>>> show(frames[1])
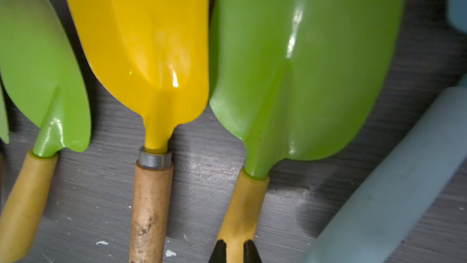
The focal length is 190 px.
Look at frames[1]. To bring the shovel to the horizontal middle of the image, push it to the right.
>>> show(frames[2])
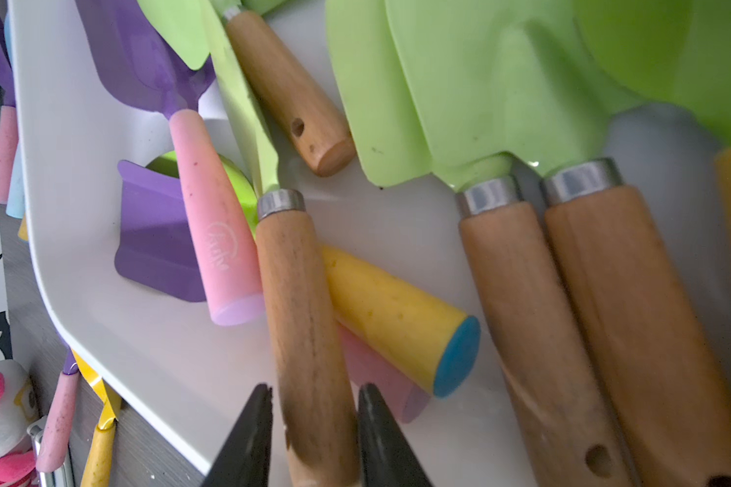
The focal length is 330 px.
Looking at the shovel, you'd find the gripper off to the left in this shot.
